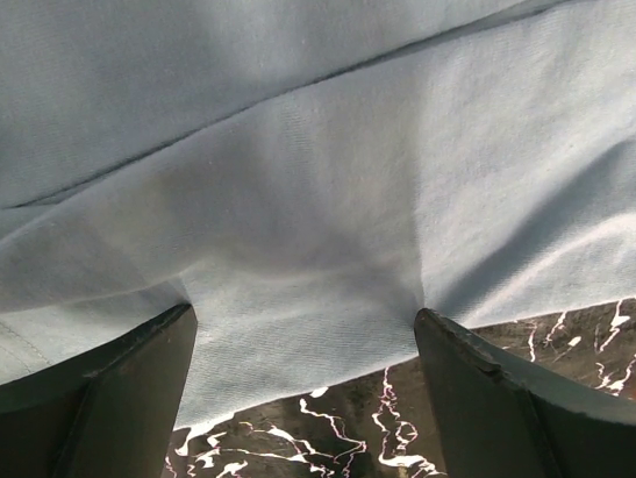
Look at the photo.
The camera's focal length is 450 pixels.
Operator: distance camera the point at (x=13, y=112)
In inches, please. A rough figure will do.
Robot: 4 in
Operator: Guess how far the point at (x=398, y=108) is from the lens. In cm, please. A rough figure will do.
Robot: 11 cm
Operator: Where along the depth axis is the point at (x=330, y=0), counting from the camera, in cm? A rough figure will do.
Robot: 10 cm
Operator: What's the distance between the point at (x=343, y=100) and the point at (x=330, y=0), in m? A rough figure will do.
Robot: 0.02 m
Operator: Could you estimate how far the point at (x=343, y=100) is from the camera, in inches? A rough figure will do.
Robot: 4 in
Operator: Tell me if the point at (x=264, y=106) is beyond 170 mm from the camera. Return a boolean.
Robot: false
